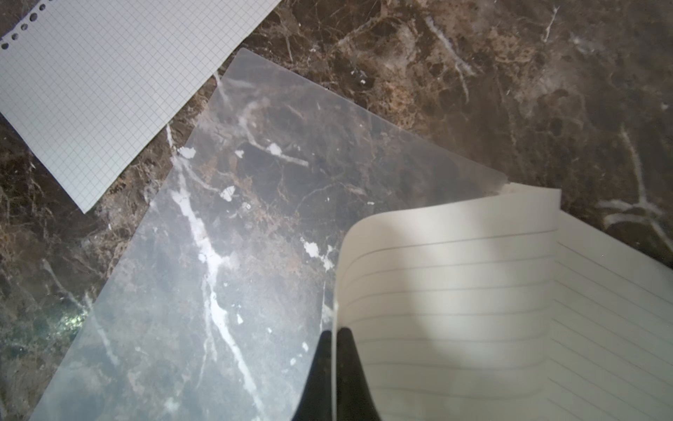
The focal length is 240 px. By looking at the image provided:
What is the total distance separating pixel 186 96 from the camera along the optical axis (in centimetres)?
15.9

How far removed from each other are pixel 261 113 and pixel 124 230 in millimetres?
113

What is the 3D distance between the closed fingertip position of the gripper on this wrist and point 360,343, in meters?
0.05

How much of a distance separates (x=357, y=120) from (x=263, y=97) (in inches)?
2.51

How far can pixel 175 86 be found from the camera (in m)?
0.16

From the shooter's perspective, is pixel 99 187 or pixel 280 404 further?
pixel 99 187

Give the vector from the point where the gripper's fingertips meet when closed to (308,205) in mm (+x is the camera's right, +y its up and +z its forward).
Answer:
(-17, 52, 50)

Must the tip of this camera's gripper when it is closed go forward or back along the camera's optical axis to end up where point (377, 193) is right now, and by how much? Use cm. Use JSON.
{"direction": "forward", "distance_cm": 4.8}

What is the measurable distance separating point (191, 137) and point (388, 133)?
12.8 centimetres

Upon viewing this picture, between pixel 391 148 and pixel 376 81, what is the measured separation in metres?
0.04

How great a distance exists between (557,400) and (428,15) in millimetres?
222

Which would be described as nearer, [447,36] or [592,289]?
[592,289]

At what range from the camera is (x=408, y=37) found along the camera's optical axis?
0.504ft

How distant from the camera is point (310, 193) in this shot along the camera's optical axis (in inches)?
5.74

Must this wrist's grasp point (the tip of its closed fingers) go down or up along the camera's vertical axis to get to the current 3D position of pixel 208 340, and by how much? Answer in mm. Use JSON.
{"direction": "down", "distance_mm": 22}

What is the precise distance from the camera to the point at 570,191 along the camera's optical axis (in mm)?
136

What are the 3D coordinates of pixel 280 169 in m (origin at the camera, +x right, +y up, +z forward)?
(-0.034, 0.023, 0.149)

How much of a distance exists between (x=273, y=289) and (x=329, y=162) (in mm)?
79

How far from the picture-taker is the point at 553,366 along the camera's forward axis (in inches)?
4.98

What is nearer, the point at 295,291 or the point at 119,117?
the point at 295,291

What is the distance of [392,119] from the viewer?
14.8cm

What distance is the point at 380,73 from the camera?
152mm

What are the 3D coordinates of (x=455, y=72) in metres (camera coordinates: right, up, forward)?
(0.076, 0.080, 0.149)

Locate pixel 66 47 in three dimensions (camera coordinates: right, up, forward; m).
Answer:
(-0.194, 0.108, 0.170)

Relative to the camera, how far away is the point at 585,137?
139 millimetres
